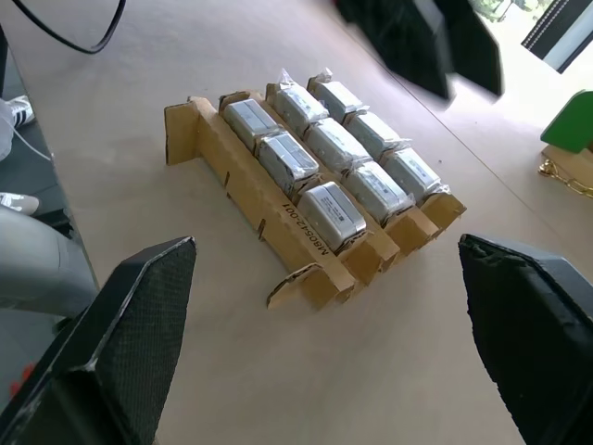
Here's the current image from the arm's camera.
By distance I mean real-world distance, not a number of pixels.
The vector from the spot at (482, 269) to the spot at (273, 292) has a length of 0.159 m.
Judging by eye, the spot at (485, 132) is 0.461 m from the camera.
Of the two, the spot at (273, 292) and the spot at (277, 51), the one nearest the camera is the spot at (273, 292).
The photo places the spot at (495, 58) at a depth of 0.203 m.
